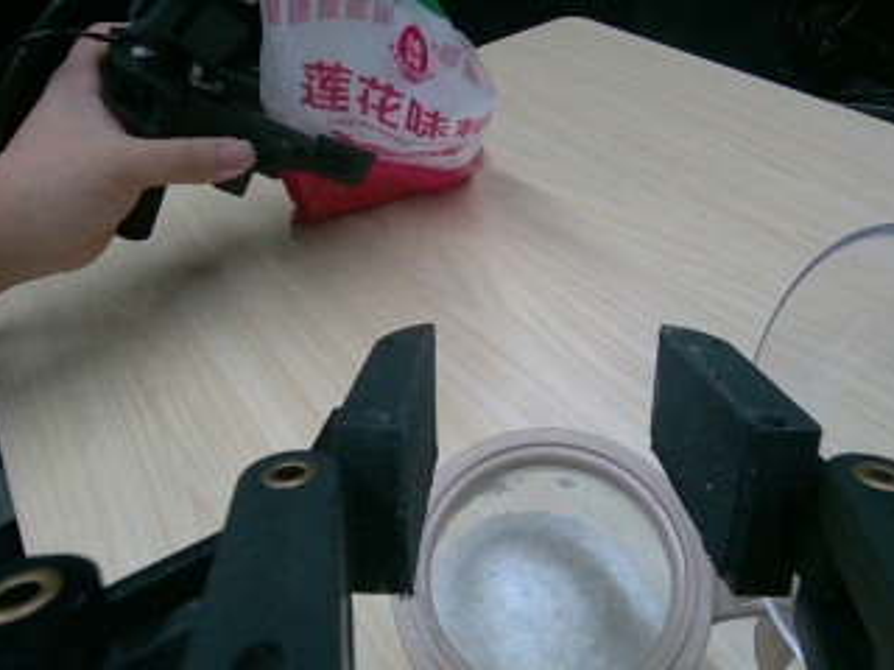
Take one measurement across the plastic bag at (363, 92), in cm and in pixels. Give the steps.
True span ≈ 11.8 cm
Opposite edges: (272, 115), (478, 64)
Span in the image = √((478 − 272)² + (115 − 64)²) = 212 px
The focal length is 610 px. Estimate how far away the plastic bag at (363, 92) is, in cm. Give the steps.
Depth = focal length × true span ÷ span in the image = 610 × 11.8 ÷ 212 = 34.0 cm
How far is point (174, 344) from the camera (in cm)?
34.2
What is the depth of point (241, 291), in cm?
37.0
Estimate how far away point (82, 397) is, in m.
0.318
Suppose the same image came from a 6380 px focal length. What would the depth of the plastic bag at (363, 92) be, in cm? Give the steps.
Depth = focal length × true span ÷ span in the image = 6380 × 11.8 ÷ 212 = 355.1 cm
